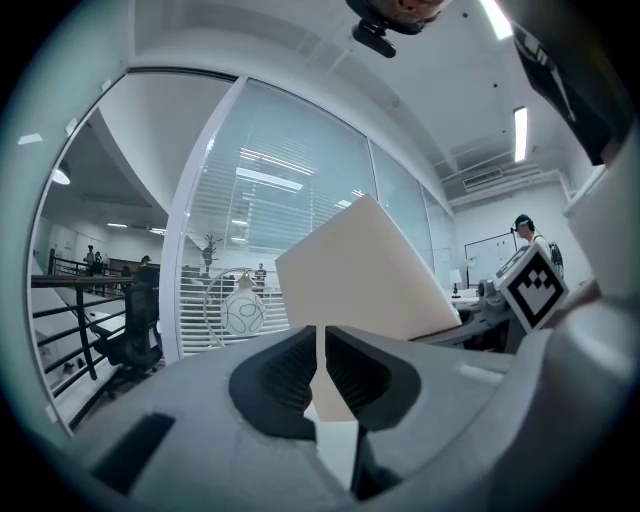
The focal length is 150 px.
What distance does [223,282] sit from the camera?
492 millimetres

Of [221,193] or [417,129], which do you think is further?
[417,129]

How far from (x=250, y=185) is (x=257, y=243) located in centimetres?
25.8

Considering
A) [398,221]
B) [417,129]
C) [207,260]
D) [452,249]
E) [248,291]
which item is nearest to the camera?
[248,291]

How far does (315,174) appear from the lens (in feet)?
2.560

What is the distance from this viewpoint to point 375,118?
1369 mm

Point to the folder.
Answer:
[365, 271]

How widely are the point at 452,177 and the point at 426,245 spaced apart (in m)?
2.666

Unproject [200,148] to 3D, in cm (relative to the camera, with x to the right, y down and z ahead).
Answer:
(-49.6, -43.3, 44.8)

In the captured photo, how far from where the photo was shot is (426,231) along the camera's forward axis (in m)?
1.529

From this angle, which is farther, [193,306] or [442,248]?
[442,248]

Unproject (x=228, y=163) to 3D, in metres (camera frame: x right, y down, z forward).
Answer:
(-0.398, -0.389, 0.537)

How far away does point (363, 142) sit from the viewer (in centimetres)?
110.6

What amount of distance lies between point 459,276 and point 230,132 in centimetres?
257.1

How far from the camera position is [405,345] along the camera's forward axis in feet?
0.211

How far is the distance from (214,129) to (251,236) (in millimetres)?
542

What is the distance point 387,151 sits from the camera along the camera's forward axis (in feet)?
4.299

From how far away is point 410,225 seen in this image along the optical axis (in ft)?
4.223
